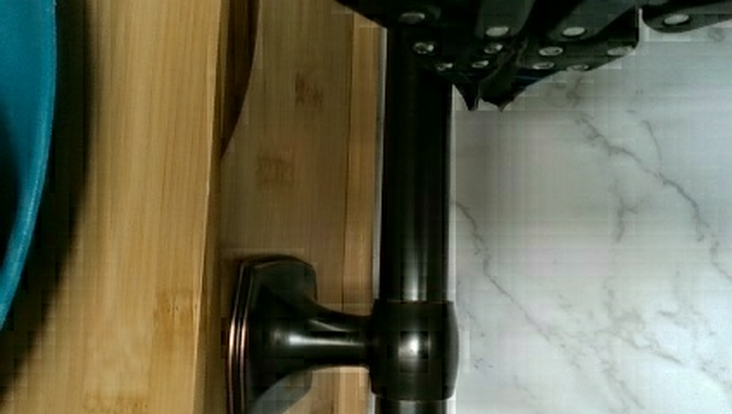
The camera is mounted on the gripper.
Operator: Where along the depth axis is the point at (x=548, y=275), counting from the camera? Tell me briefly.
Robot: Roughly 7.9 inches.
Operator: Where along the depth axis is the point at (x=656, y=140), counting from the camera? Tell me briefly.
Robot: Roughly 7.5 inches.
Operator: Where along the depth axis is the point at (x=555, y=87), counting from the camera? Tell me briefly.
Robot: Roughly 8.1 inches.
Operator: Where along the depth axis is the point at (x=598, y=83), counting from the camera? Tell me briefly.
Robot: Roughly 7.9 inches.
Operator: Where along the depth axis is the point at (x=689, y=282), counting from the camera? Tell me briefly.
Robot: Roughly 7.2 inches.
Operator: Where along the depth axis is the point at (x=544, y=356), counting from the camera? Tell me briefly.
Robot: Roughly 7.9 inches.
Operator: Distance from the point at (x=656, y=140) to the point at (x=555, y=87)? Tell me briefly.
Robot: About 1.6 inches.
